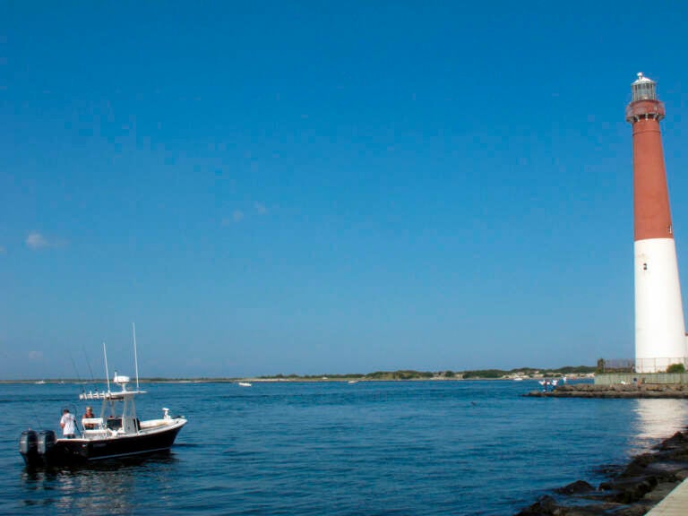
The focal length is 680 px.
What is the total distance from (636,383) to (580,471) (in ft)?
128

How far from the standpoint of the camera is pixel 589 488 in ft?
66.4

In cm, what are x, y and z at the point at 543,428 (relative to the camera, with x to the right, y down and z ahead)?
(1230, 1053, 4225)

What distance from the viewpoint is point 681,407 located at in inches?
2013

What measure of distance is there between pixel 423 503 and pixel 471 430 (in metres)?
22.8

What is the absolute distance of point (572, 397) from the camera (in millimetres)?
73375

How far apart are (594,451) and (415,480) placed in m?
11.0

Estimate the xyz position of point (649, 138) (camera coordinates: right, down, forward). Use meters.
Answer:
(24.91, -9.77, 55.94)

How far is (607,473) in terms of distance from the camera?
80.6 ft

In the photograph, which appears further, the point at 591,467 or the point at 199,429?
the point at 199,429

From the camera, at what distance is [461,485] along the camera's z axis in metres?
23.4

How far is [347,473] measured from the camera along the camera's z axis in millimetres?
26422

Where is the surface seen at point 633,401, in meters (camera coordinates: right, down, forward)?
(25.14, 12.47, 59.41)

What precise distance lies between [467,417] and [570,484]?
33.6 meters

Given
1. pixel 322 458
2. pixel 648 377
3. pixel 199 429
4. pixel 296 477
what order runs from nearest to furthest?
pixel 296 477, pixel 322 458, pixel 199 429, pixel 648 377

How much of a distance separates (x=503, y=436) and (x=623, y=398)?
29.8 metres

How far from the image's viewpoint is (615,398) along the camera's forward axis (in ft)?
209

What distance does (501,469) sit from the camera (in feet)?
87.4

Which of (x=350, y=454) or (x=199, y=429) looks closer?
(x=350, y=454)

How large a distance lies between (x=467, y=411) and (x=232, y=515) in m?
44.0

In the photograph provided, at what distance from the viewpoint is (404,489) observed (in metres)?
22.9

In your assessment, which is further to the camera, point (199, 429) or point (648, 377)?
point (648, 377)

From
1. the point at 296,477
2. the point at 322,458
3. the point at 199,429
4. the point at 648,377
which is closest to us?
the point at 296,477
